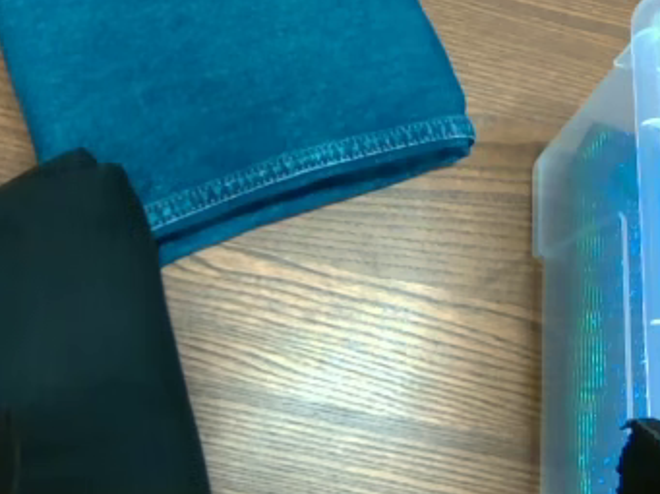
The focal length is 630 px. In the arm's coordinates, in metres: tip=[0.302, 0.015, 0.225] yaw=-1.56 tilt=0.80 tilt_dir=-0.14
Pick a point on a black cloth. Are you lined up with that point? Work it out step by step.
Black cloth: at (0, 312)
Spot straight below the gripper: (240, 439)
Error right in the picture ≈ -0.104 m
Error up in the picture ≈ 0.048 m
Picture right, in the arm's axes = (cos(yaw), sin(yaw)) = (cos(-1.56), sin(-1.56)) = (0.011, -1.000)
Picture up, in the arm's axes = (-sin(yaw), cos(yaw)) = (1.000, 0.011)
Move = error right * picture right + error up * picture up = -0.104 * (0.011, -1.000) + 0.048 * (1.000, 0.011) = (0.047, 0.105) m
New position = tip + move = (0.302, 0.015) + (0.047, 0.105) = (0.349, 0.120) m
Distance to move = sqrt(0.047^2 + 0.105^2) = 0.115 m
Lined up (within 0.02 m)? 0.115 >= 0.02, so no
